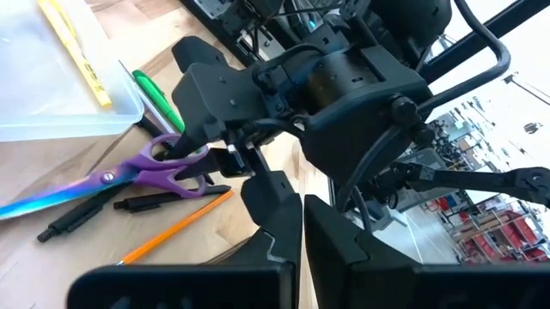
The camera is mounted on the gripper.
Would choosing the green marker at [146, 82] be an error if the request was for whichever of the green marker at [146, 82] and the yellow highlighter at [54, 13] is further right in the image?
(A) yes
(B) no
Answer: B
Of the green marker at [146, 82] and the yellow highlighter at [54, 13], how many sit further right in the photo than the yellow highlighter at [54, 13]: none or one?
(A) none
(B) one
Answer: B
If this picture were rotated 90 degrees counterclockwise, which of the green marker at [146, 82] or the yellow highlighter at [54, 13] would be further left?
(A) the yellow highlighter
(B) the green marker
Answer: A
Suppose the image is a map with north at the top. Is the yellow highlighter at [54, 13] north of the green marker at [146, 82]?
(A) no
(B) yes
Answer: B
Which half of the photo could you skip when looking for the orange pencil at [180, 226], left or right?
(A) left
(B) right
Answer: B
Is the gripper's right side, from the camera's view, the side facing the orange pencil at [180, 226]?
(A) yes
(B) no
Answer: B
